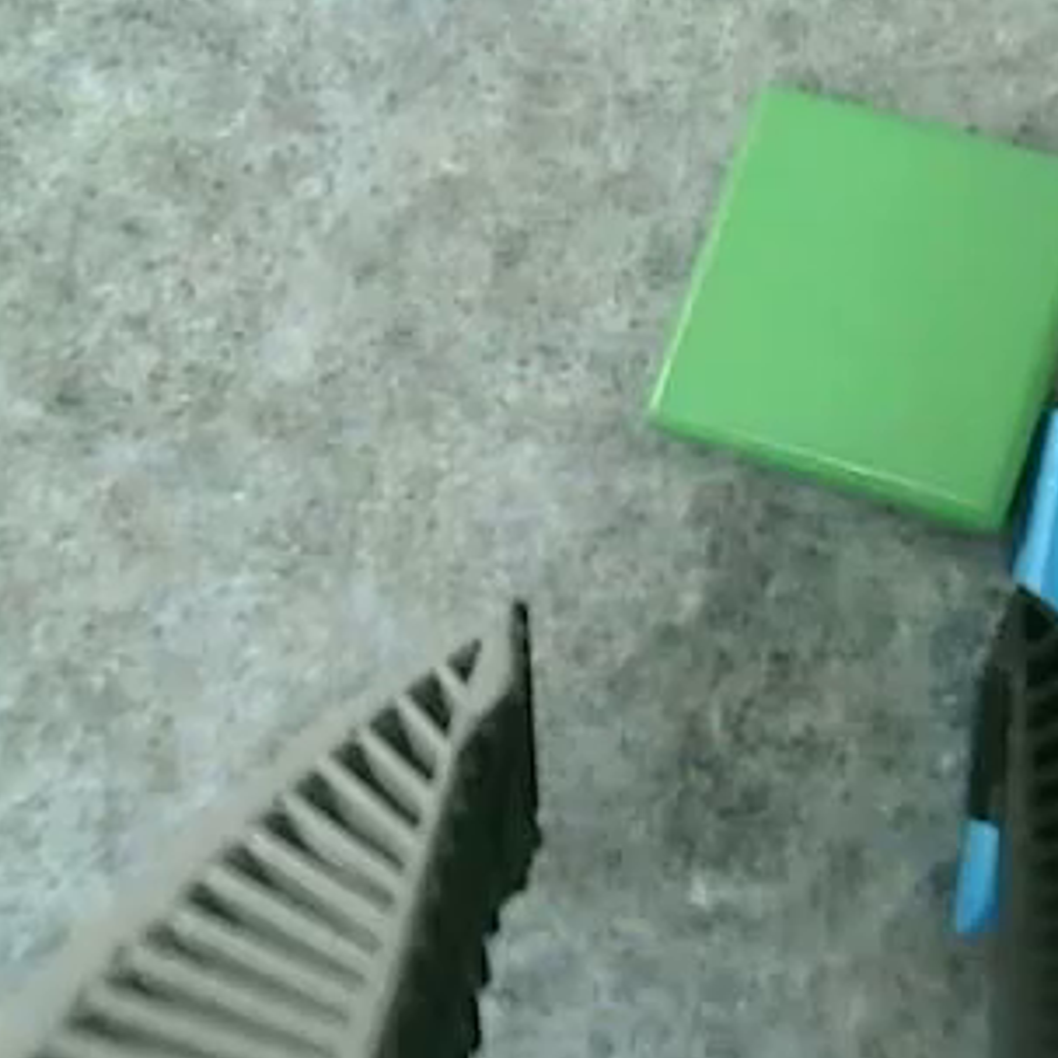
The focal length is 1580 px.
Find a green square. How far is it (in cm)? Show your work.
Pixel: (871, 329)
Edges: (822, 478), (939, 127)
Apparent size = √((939 − 822)² + (478 − 127)²) = 370 px
True size ≈ 3.2 cm
Depth = focal length × true size / apparent size = 1580 × 3.2 / 370 = 13.7 cm
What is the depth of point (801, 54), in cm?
15.1
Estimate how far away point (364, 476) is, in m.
0.145
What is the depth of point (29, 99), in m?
0.156
